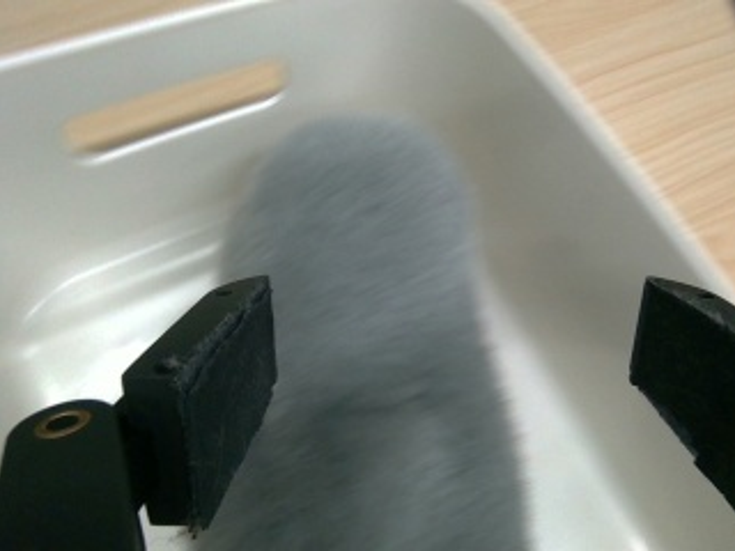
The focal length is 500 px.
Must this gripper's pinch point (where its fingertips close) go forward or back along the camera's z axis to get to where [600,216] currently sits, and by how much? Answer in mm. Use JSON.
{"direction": "forward", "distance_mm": 64}

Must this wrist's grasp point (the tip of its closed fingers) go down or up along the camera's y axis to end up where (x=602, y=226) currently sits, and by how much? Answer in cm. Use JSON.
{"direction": "up", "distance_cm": 2.6}

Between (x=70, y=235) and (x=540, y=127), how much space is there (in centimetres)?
18.4

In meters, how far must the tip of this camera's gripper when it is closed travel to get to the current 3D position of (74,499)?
0.078

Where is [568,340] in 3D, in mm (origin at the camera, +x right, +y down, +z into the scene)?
(89, 29, 213)

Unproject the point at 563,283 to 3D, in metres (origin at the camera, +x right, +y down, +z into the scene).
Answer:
(0.084, 0.003, 0.206)

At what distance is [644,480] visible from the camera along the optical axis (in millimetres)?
192

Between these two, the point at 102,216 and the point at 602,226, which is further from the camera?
the point at 102,216

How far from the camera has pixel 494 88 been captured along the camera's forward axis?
180 mm

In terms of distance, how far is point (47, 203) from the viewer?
0.187 metres

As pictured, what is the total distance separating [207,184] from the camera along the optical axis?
21.6cm

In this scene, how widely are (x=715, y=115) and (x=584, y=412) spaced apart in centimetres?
20.0

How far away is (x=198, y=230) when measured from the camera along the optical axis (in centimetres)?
22.6

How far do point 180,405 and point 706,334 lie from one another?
0.080 meters

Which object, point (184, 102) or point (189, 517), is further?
point (184, 102)

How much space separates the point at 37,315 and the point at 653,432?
9.86 inches

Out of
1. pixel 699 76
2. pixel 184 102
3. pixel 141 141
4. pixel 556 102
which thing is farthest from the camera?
pixel 699 76

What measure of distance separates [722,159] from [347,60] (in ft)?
0.717

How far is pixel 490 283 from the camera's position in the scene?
228mm

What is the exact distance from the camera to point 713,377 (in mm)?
75

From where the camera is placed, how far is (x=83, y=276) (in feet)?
0.710

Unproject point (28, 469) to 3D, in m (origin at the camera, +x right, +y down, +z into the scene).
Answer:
(-0.037, 0.022, 0.058)

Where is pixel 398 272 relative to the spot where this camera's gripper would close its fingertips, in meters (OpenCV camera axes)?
(-0.009, -0.009, 0.060)

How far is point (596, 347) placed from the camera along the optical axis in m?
0.205

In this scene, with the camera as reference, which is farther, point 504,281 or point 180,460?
point 504,281

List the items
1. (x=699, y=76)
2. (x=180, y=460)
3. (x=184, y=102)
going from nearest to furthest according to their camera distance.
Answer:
(x=180, y=460) < (x=184, y=102) < (x=699, y=76)

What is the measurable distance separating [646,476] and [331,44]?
0.685 ft
